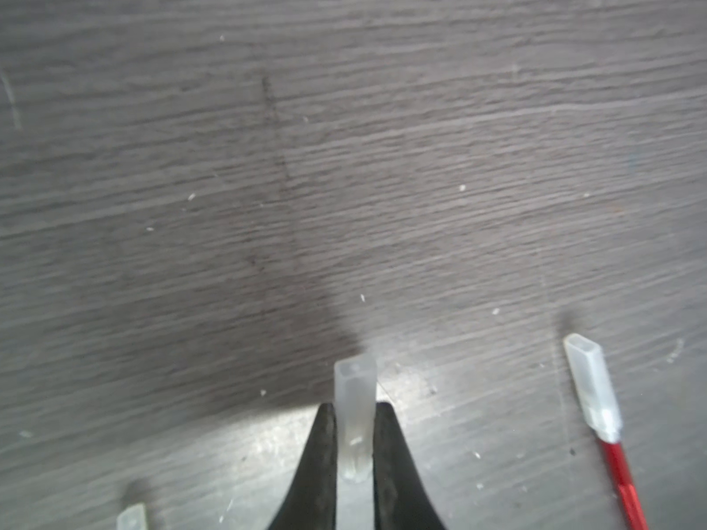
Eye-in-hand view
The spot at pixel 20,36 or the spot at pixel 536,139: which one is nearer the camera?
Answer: the spot at pixel 20,36
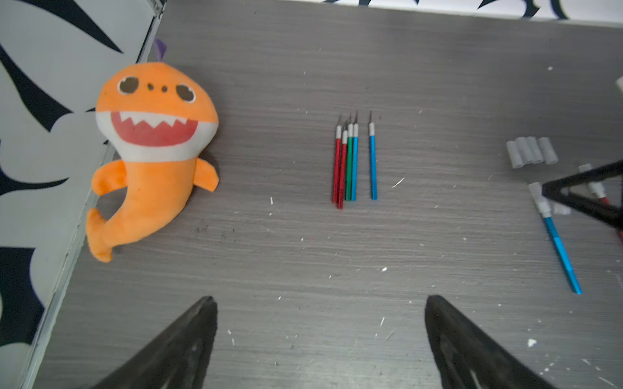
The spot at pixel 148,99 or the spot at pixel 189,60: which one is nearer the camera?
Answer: the spot at pixel 148,99
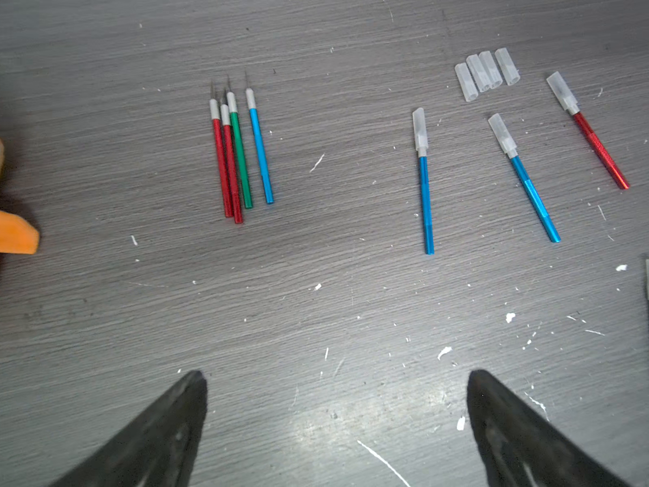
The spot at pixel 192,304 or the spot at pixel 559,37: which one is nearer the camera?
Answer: the spot at pixel 192,304
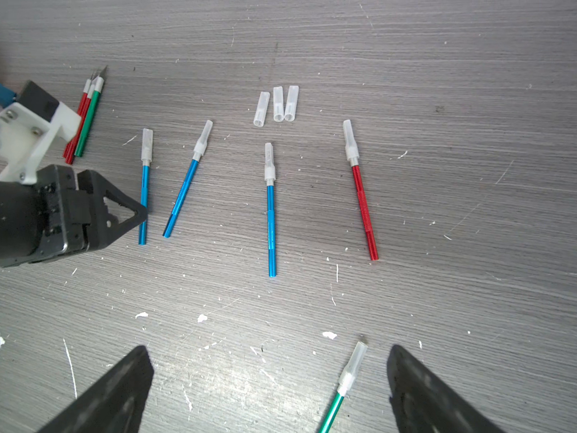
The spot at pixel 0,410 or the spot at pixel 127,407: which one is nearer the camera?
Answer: the spot at pixel 127,407
